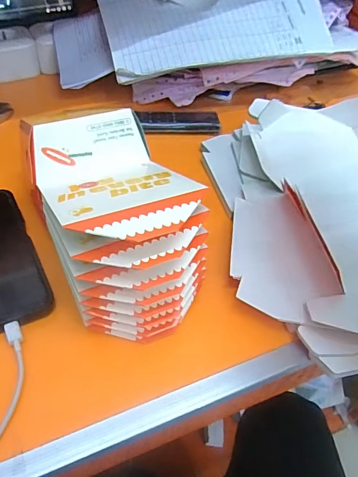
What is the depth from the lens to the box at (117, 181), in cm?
28.6
